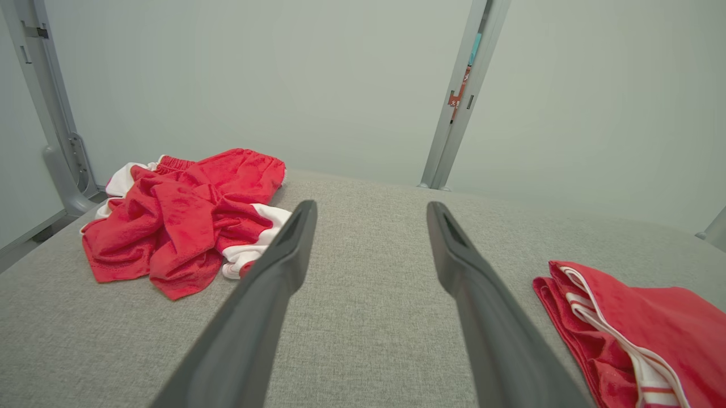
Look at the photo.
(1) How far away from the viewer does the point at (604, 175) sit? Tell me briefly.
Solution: 776 millimetres from the camera.
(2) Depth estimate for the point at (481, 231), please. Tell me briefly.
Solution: About 370 millimetres.
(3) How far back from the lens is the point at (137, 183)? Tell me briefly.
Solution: Maybe 253 millimetres.
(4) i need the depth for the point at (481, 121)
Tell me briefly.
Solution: That's 712 millimetres.
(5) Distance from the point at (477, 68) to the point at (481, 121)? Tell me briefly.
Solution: Estimated: 130 millimetres.
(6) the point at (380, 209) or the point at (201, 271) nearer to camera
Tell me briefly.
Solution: That would be the point at (201, 271).
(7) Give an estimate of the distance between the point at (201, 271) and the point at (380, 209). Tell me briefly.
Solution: ~221 millimetres
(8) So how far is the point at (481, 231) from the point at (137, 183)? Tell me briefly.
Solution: They're about 393 millimetres apart.
